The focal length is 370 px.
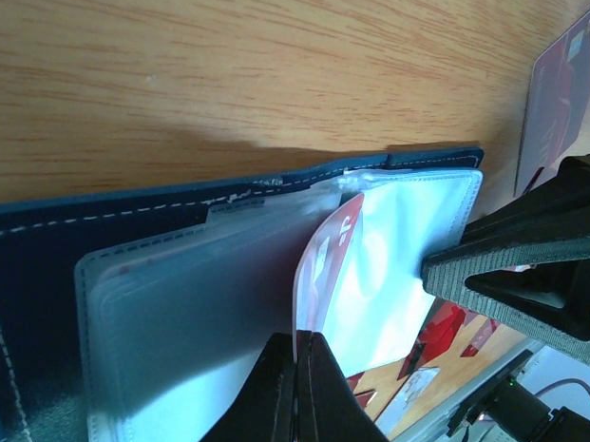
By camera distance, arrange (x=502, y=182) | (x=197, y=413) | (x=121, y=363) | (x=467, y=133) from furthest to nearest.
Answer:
1. (x=502, y=182)
2. (x=467, y=133)
3. (x=197, y=413)
4. (x=121, y=363)

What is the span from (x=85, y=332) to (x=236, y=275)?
34 mm

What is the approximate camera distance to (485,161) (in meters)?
0.16

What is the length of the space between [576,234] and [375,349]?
8.5 cm

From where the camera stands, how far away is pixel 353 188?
10.8cm

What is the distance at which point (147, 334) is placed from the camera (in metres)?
0.08

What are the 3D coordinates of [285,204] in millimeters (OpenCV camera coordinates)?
(-2, -4, 95)

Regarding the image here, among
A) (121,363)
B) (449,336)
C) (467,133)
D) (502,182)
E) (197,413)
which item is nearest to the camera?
(121,363)

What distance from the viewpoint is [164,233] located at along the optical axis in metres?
0.08

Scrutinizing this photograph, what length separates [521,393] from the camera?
19.34 inches

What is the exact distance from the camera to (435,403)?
0.37 m

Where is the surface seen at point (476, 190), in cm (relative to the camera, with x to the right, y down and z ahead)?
(6.8, -1.1, 14.0)

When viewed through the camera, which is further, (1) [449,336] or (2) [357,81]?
(1) [449,336]

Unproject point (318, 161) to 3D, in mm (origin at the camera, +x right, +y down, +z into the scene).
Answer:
(6, -16, 99)

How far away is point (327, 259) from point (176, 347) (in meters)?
0.05

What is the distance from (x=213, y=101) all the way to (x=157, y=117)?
0.01 metres

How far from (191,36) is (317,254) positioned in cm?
6.2

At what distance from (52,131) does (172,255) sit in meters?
0.03

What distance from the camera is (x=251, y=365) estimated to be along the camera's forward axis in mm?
111

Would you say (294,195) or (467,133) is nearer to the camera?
(294,195)

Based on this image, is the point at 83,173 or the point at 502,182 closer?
the point at 83,173

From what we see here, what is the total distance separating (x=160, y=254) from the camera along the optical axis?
7.7 centimetres

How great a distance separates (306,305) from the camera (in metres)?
0.10
